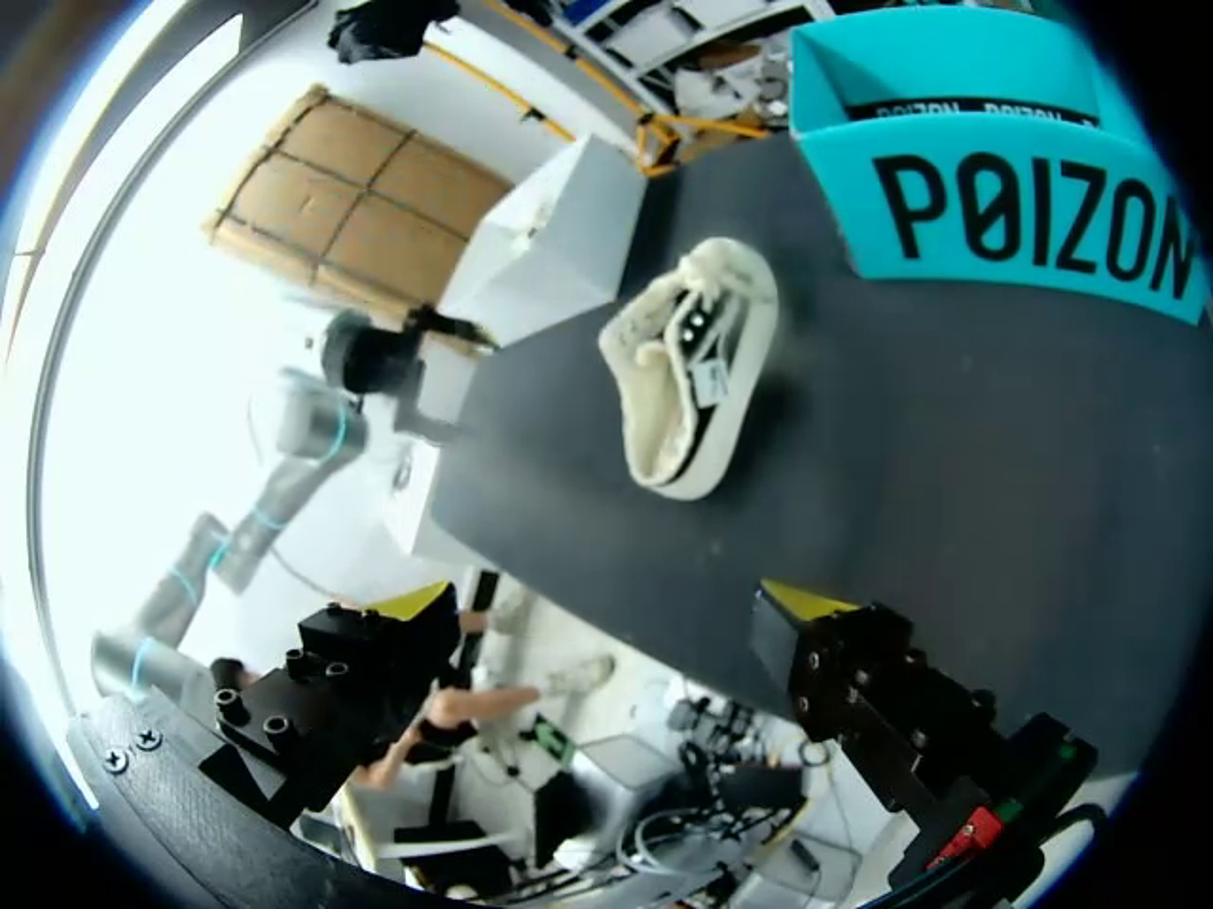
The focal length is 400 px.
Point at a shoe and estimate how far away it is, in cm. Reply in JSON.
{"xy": [692, 360], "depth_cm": 29.3}
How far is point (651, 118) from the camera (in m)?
1.533
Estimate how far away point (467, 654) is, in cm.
169.6
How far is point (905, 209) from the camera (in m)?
0.183
